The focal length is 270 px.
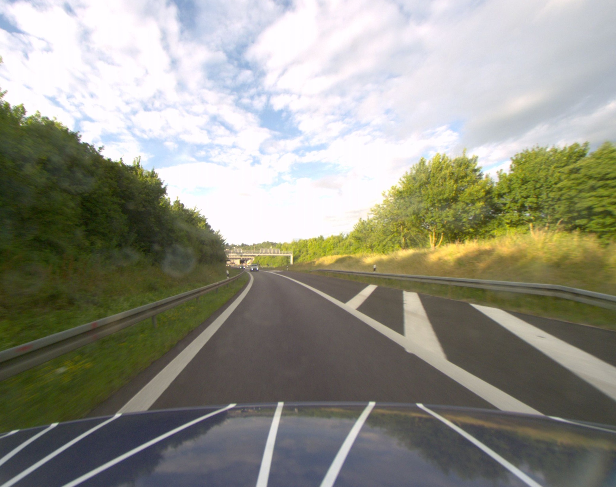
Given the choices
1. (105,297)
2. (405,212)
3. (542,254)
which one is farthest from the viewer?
(405,212)

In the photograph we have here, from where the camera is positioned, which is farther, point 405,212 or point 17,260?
point 405,212

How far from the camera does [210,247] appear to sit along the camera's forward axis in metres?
31.5

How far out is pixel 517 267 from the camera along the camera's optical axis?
13407 mm

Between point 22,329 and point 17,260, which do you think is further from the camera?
point 17,260

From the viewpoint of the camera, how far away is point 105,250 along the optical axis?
11.8 m

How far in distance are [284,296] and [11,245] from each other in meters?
10.3

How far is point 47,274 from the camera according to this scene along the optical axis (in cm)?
777

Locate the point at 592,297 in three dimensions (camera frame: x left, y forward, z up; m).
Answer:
(-6.63, 6.99, -1.32)

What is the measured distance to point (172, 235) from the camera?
58.4 feet

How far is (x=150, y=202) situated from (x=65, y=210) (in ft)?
22.7

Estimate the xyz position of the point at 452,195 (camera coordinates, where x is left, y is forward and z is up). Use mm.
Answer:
(-11194, 22999, 3601)

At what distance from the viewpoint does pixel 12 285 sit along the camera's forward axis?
6241 millimetres

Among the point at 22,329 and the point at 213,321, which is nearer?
the point at 22,329

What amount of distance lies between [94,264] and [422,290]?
1470 centimetres

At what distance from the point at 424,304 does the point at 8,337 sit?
11.5m

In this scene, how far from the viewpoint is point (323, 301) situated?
11555 mm

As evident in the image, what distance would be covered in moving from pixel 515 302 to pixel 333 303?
554 cm

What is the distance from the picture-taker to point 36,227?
8585 millimetres

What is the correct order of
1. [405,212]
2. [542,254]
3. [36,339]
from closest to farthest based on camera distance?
[36,339], [542,254], [405,212]

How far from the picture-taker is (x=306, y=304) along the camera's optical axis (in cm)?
1062

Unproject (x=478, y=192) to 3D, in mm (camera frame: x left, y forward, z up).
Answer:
(-13094, 22975, 3772)

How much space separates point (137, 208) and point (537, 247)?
21.4 meters
